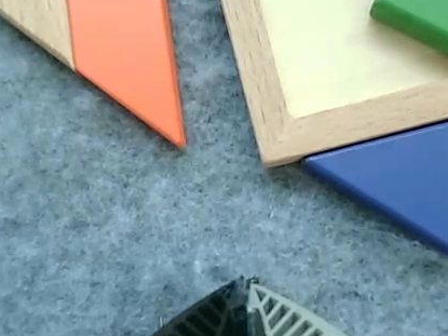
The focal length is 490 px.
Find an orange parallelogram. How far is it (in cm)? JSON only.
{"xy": [124, 54], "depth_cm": 12.8}
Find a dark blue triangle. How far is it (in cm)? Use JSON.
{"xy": [436, 177], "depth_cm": 12.3}
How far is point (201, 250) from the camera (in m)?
0.133
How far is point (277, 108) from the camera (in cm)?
12.7
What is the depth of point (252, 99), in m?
0.127
